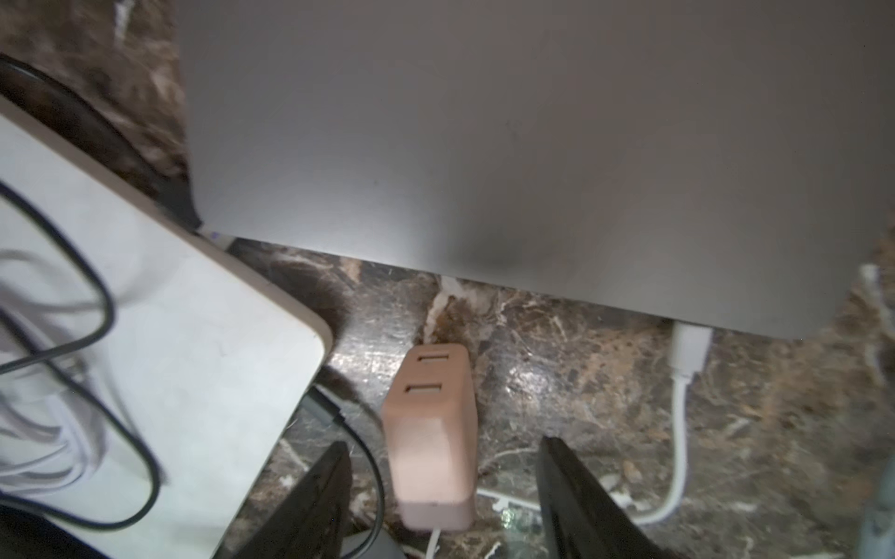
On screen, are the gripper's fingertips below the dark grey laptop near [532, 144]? yes
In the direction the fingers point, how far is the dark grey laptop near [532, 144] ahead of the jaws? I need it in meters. 0.037
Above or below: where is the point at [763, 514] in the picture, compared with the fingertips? below
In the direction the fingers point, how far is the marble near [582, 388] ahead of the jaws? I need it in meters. 0.034
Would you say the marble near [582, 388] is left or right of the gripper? right
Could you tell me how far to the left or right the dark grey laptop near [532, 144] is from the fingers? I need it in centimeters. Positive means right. 2.5
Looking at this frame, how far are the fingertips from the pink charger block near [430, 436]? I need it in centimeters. 0.8
